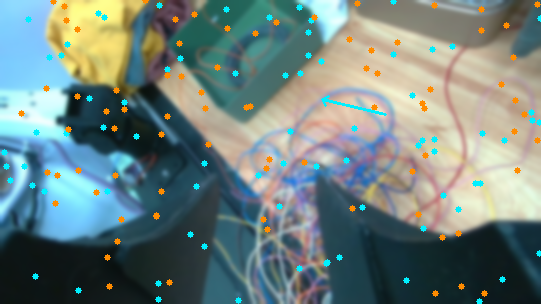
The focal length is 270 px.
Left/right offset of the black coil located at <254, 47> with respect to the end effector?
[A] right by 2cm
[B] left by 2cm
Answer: B
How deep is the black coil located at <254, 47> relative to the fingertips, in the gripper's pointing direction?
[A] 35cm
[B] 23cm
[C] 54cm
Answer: A
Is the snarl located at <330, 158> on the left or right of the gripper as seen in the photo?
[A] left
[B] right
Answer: B
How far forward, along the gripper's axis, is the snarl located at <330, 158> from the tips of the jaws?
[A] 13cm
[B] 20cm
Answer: A
